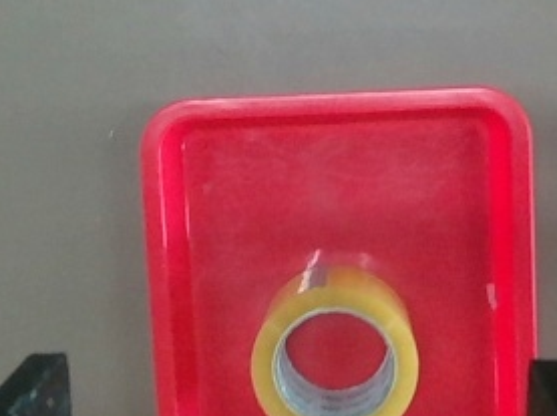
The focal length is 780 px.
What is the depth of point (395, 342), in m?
0.516
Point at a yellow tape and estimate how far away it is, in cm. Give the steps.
Position in the image: (318, 414)
Edges: (252, 357), (417, 357)
Size in pixels = 417 - 252 = 165 px
True size ≈ 11.0 cm
Depth = focal length * true size / size in pixels = 780 * 11.0 / 165 = 52.0 cm
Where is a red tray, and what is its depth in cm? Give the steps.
Position in the image: (407, 183)
Edges: (153, 335), (533, 319)
Size in pixels = sqrt((533 - 153)^2 + (335 - 319)^2) = 380 px
True size ≈ 26.4 cm
Depth = focal length * true size / size in pixels = 780 * 26.4 / 380 = 54.2 cm
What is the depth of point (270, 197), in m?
0.558
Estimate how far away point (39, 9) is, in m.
0.552
